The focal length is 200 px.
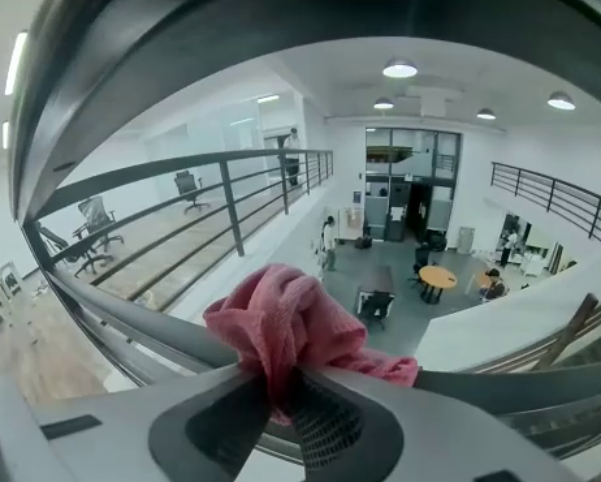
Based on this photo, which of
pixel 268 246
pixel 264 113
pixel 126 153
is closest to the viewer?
pixel 268 246

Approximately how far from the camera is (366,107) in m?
6.03

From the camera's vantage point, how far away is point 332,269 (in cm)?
666.1

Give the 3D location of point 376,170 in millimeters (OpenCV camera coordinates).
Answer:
(2919, -2750, 7288)

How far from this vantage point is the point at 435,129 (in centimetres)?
598.5

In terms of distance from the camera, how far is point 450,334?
1.78 meters

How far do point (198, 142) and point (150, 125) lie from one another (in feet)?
7.16

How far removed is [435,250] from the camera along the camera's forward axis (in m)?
7.30

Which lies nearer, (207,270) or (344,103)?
(207,270)

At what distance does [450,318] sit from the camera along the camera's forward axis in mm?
1726

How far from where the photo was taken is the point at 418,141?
21.242ft

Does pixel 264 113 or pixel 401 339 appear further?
pixel 264 113

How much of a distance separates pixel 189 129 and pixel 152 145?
5.805 ft

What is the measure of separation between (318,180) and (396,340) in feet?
13.96

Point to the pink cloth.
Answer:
[286,321]

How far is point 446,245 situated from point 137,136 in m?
12.27

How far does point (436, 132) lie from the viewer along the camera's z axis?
613.3 centimetres

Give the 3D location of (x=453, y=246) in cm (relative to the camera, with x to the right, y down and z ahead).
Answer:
(641.5, 7.9, 723.9)
